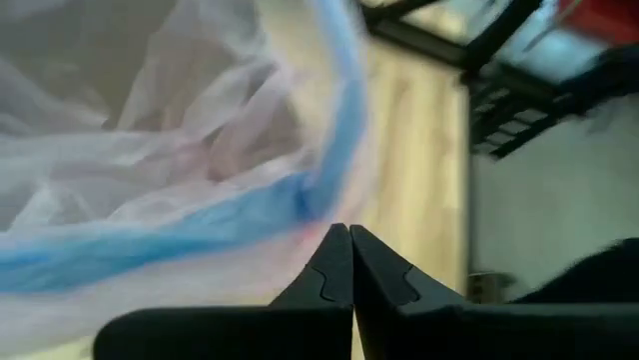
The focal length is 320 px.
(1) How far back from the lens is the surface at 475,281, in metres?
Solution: 0.422 metres
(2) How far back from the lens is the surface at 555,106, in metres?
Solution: 0.630 metres
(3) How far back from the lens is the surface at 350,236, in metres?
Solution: 0.093 metres
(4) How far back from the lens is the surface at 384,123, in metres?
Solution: 0.531 metres
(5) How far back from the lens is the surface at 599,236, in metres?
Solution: 1.585 metres
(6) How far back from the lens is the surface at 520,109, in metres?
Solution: 0.646 metres
